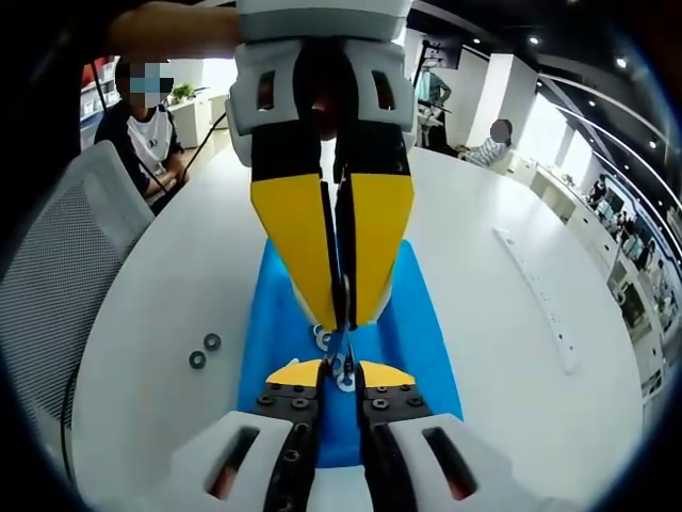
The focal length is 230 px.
Question: Compute the depth of the spot at x=355, y=192 in camera coordinates. Use millimetres.
Answer: 65mm

Question: Report the point-to-point distance between the container @ x=426, y=352 and the spot at x=280, y=299. Use millimetres.
Answer: 129mm

Question: how far the spot at x=456, y=325 from the spot at x=423, y=96
Use millimetres.
Answer: 1830mm

Question: closer to camera: the container @ x=426, y=352 or the spot at x=403, y=156?
Answer: The spot at x=403, y=156

Question: How far is the spot at x=456, y=325 from where the picture was taken? Use millimetres.
Answer: 201mm

Question: Find the depth of the spot at x=423, y=96. Use millimetres.
Answer: 1329mm

Question: Quick one: depth of the spot at x=323, y=305? Use millimetres.
Answer: 65mm

